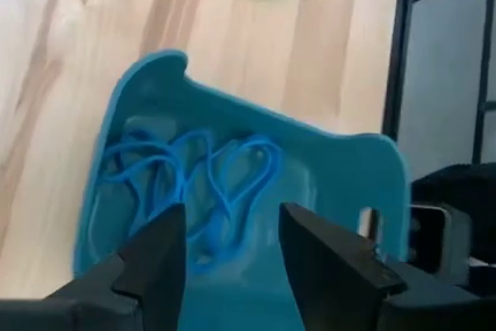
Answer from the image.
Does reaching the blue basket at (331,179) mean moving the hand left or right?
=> Right.
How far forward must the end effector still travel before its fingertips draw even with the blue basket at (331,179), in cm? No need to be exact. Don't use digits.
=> Ten centimetres.
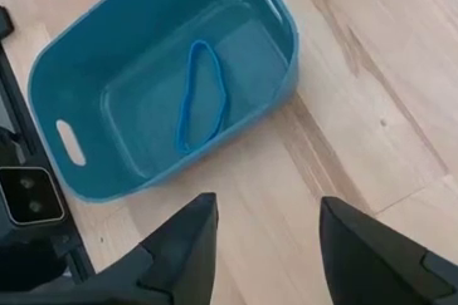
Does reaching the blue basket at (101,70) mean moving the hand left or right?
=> Left.
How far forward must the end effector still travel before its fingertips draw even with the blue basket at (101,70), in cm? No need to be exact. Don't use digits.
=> Eighteen centimetres.
